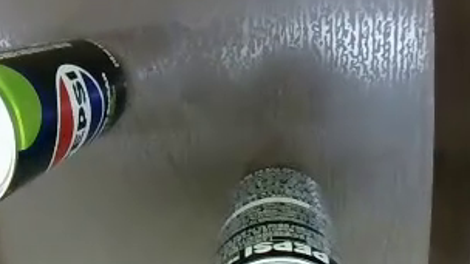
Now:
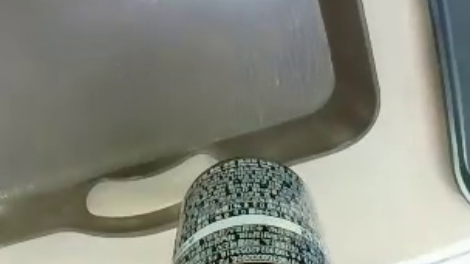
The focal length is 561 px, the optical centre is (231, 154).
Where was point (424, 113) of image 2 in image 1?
out of view
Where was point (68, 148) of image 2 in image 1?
out of view
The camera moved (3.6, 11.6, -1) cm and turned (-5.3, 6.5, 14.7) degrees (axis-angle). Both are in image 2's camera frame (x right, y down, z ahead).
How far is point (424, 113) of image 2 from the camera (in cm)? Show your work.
In image 1: out of view, so can't triangulate
Depth by eye ≈ 35.0 cm
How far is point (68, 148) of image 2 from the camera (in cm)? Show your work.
In image 1: out of view, so can't triangulate
Depth by eye ≈ 33.4 cm
